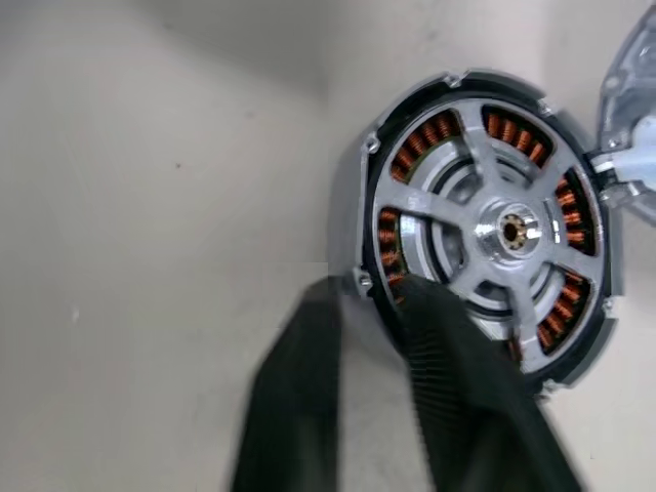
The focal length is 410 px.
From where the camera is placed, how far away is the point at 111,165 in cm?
10.9

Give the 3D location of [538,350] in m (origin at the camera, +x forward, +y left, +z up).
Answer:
(0.115, -0.061, -0.029)

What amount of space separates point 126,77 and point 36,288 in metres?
0.061

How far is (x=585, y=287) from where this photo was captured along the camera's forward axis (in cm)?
12.5

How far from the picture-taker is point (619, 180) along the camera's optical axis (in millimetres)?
126

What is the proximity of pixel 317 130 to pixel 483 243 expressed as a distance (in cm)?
6.1

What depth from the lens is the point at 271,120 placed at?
12.4 cm

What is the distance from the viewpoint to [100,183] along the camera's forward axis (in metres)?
0.107

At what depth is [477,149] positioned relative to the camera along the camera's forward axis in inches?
4.48

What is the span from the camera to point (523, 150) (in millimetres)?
124

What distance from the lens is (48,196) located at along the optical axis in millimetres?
103

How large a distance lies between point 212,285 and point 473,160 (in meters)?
0.081

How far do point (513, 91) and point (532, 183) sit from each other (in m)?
0.028

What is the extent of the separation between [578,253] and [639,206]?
27 mm

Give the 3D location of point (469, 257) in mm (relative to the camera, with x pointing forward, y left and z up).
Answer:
(110, -39, -2)

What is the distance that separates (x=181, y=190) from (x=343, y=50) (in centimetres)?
7.1

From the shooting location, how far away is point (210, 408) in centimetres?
10.9

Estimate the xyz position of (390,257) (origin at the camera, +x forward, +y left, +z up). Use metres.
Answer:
(0.101, -0.016, -0.002)
